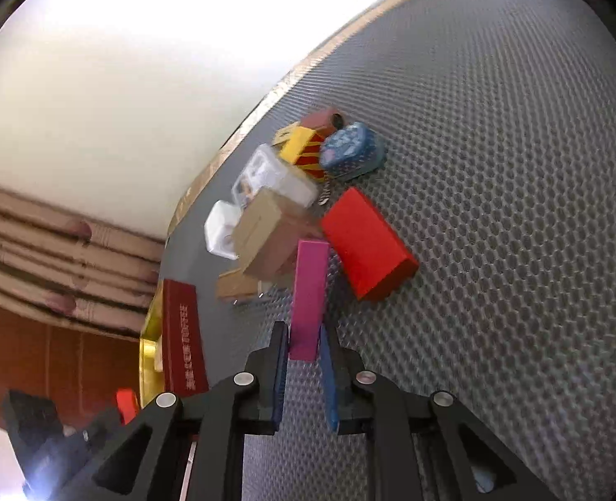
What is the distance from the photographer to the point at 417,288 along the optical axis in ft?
0.404

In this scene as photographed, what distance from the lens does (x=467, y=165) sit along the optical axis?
0.116 metres

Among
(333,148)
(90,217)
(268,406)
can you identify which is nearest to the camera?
(268,406)

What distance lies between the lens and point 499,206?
3.90 inches

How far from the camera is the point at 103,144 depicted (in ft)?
1.568

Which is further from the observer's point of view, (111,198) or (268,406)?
(111,198)

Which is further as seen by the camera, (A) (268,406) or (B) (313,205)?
(B) (313,205)

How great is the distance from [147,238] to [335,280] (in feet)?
3.401

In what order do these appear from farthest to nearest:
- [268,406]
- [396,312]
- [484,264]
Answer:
[396,312]
[484,264]
[268,406]

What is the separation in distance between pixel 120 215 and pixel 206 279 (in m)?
0.704

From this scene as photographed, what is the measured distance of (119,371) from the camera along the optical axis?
764mm

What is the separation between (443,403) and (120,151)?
77.5cm

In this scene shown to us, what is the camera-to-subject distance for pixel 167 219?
0.814 metres

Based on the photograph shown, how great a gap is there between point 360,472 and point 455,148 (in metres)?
0.196

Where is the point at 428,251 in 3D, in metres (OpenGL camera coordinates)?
(0.062, 0.000, -0.123)

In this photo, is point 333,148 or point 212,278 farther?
point 212,278

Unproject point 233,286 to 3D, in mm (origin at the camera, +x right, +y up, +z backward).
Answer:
(-73, -35, -246)

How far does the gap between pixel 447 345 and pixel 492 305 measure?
0.028 m

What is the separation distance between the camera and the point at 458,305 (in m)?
0.104

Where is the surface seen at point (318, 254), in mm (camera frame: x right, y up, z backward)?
(5, -2, -127)

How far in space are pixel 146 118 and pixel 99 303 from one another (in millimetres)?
728

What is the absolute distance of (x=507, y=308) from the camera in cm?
8.5

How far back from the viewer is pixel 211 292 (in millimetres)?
325
